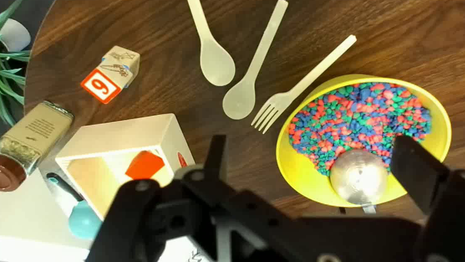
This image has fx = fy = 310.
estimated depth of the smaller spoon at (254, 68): 33.5cm
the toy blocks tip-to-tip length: 6.5cm
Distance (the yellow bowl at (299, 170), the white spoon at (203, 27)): 19.8cm
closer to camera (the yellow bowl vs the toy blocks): the toy blocks
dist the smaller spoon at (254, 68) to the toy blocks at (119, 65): 13.9cm
